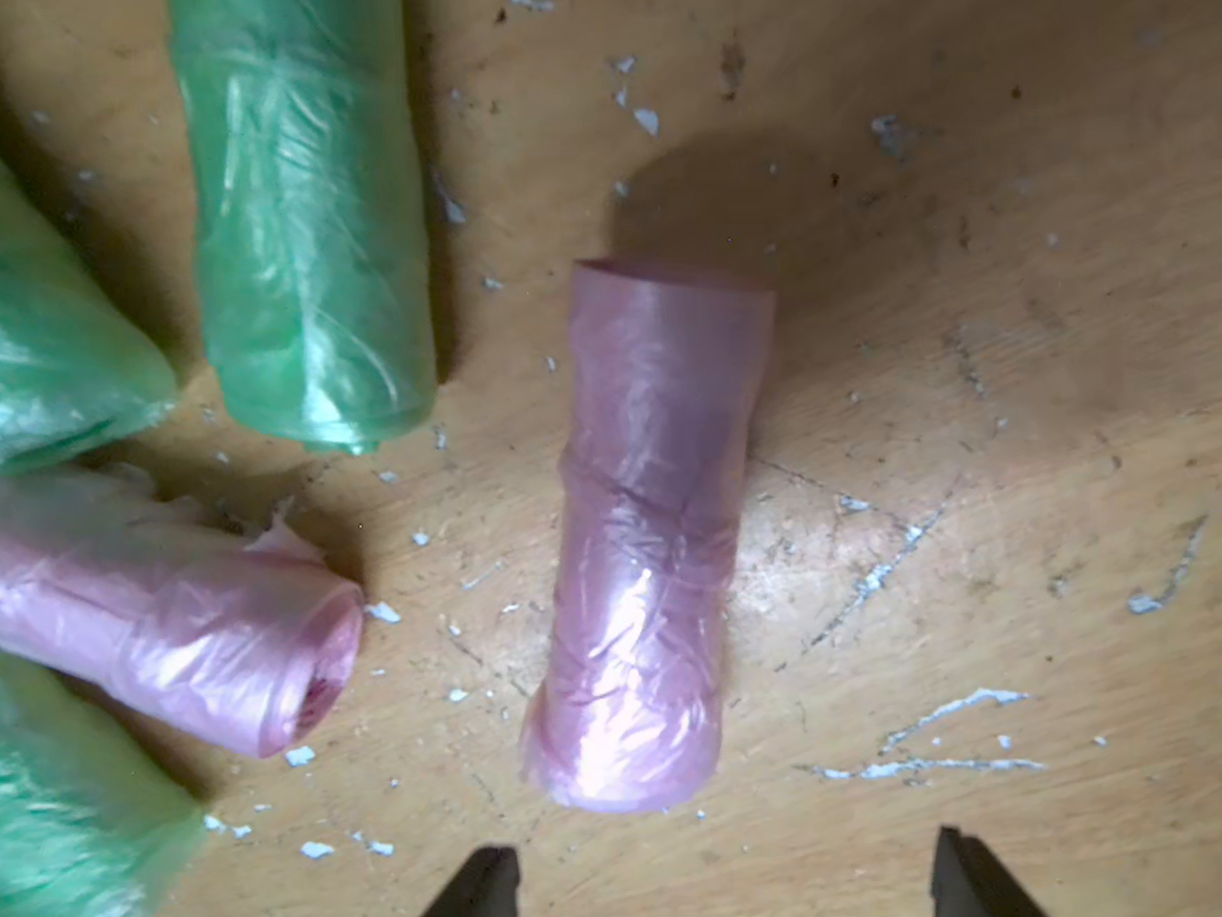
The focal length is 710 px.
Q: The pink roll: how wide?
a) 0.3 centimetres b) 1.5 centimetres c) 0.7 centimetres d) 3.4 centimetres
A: d)
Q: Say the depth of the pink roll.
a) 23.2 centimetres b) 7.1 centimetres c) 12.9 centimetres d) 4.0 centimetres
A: c)
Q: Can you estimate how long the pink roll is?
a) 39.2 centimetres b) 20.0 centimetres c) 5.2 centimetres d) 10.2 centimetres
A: d)
